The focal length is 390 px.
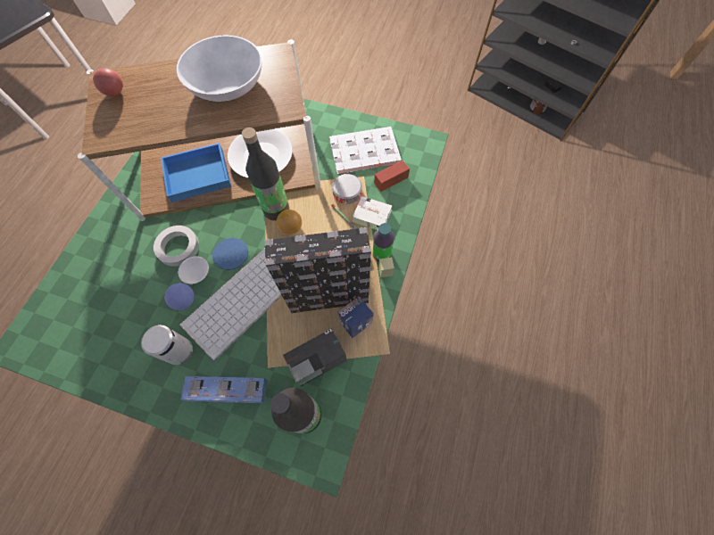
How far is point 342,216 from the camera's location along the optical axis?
3.588ft

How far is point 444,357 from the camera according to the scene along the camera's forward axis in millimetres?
1547

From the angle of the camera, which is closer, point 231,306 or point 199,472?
point 231,306

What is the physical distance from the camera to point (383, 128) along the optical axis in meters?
1.21

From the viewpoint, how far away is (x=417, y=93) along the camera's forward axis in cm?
213.6

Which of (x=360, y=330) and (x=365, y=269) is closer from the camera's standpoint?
(x=365, y=269)

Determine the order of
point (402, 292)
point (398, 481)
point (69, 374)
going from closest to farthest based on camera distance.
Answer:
1. point (69, 374)
2. point (398, 481)
3. point (402, 292)

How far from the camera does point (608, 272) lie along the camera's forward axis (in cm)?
169.0

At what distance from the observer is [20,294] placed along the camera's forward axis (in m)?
1.67

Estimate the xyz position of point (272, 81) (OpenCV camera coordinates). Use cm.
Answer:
(-20.5, -45.3, 94.9)

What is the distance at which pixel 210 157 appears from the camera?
1.17 meters

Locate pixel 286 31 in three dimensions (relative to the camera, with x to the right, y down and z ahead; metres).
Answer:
(-0.429, -1.426, 2.355)

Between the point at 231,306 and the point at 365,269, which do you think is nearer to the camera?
the point at 365,269

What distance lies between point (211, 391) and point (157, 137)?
1.920ft

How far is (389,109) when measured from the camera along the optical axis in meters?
2.09

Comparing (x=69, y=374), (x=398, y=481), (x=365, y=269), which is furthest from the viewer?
(x=398, y=481)

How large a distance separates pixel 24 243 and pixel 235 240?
1.37 meters

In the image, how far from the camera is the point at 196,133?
34.81 inches

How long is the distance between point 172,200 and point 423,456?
3.919ft

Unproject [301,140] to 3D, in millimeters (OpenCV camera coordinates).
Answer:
(-171, -390, 1194)

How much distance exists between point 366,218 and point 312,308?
0.29 metres

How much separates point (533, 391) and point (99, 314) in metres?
1.46

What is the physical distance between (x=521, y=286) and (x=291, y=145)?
112.4cm
